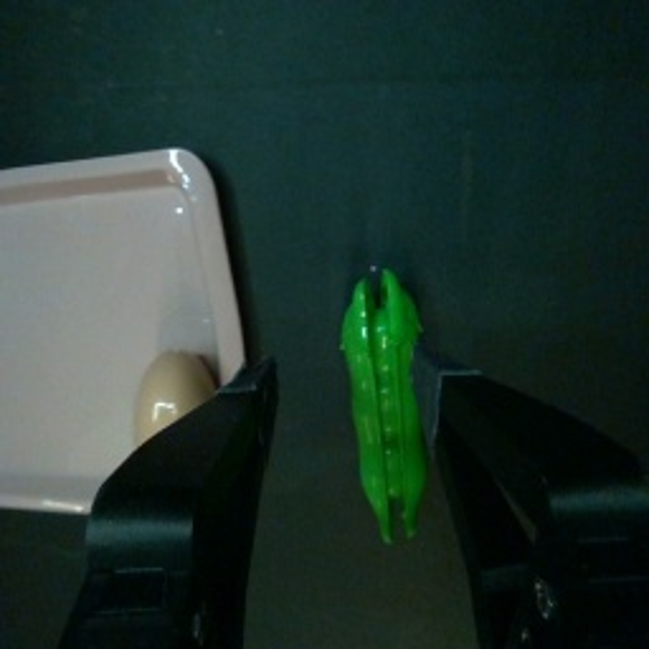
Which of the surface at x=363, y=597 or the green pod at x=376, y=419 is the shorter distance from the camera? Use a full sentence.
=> The nearer to the camera, of the surface at x=363, y=597 and the green pod at x=376, y=419, is the green pod at x=376, y=419.
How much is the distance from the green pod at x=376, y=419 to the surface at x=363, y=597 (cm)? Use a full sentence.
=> The segment joining the green pod at x=376, y=419 and the surface at x=363, y=597 has a length of 10.7 cm.
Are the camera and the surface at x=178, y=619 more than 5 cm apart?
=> Yes.
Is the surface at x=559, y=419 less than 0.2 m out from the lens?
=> Yes.
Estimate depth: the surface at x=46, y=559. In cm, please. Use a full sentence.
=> The surface at x=46, y=559 appears at a camera distance of 27.1 cm.
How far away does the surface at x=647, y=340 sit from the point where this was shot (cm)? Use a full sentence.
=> The range from the camera to the surface at x=647, y=340 is 16.8 cm.
